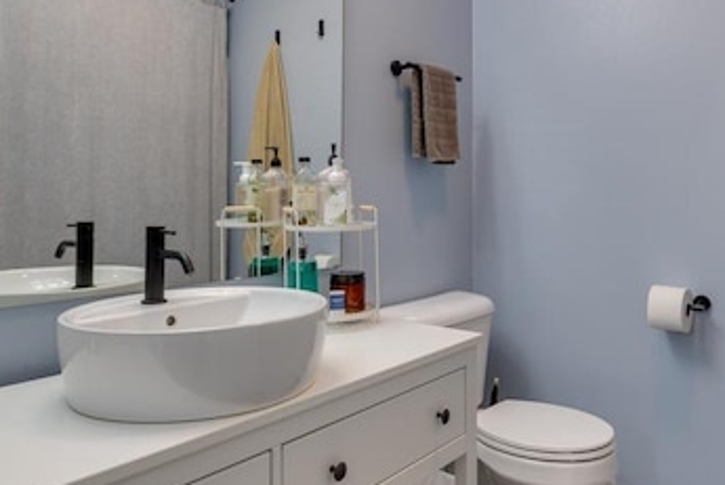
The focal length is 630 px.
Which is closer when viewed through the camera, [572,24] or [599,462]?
[599,462]

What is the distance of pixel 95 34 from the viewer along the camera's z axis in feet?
4.49

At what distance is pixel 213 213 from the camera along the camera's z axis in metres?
1.61

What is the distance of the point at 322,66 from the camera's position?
5.98ft

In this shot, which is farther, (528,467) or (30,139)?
(528,467)

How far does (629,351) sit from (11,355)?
1783mm

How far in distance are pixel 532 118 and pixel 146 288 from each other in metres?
1.54

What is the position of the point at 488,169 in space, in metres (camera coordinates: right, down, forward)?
(0.50, -0.29, 2.43)

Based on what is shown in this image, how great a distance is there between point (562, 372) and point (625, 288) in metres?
0.40

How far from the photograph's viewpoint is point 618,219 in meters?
2.11

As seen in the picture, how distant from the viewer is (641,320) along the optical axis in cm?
208

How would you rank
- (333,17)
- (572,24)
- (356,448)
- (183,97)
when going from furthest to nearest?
(572,24) > (333,17) > (183,97) > (356,448)

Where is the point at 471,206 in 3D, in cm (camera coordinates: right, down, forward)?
(44, -15, 247)

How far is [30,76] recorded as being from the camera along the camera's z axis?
128 cm

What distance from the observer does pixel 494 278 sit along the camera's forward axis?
8.02ft

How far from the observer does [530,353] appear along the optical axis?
7.78 ft

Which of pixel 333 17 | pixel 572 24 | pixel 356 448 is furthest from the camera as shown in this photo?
pixel 572 24

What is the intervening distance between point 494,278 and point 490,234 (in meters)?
0.17

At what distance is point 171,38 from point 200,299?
2.05 ft

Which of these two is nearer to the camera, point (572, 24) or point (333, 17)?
point (333, 17)

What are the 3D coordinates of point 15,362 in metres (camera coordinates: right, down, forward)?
(-0.65, 0.22, 1.30)

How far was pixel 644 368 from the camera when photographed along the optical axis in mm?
2093

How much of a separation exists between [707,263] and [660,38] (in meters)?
0.75
